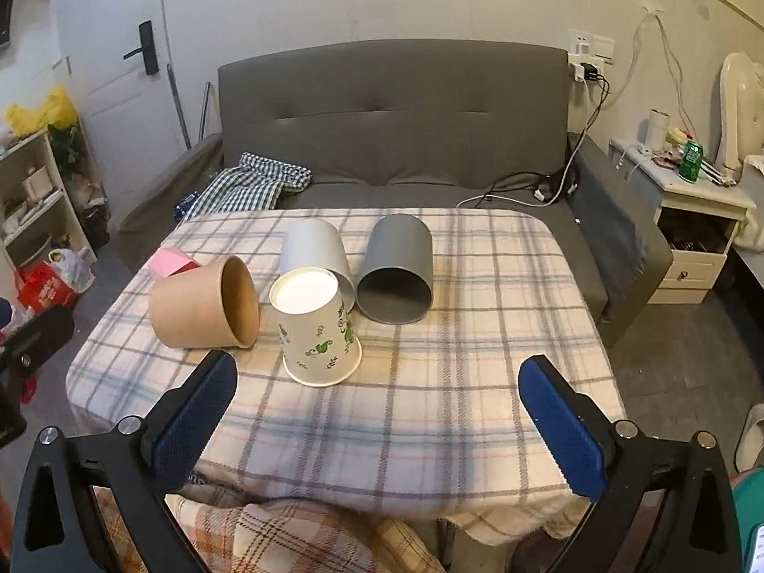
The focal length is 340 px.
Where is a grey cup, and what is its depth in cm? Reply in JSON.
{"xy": [411, 255], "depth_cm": 29.4}
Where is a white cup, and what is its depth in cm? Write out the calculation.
Location: (319, 342)
Edges: (279, 335), (350, 318)
Apparent size = sqrt((350 - 279)^2 + (335 - 318)^2) = 73 px
True size: about 5.5 cm
Distance = focal length * true size / apparent size = 340 * 5.5 / 73 = 25.6 cm
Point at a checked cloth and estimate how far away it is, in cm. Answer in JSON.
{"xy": [429, 431], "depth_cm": 22.3}
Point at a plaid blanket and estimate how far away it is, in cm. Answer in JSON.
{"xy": [252, 185], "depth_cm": 97.6}
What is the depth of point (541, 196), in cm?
86.9
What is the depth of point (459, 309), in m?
0.323
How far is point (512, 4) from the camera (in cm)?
74.4
